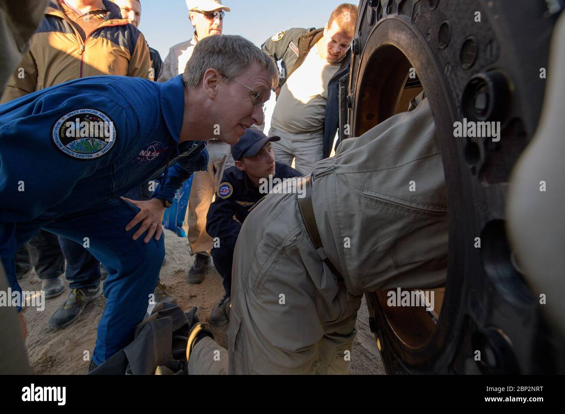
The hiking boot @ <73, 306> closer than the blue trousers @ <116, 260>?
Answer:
No.
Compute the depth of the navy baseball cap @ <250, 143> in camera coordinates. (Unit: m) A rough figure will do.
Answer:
1.57 m.
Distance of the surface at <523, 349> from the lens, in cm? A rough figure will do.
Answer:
55 cm.
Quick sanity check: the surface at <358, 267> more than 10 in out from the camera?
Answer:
Yes.
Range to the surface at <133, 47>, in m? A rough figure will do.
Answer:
1.63 m.
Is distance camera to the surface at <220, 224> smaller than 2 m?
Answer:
Yes.
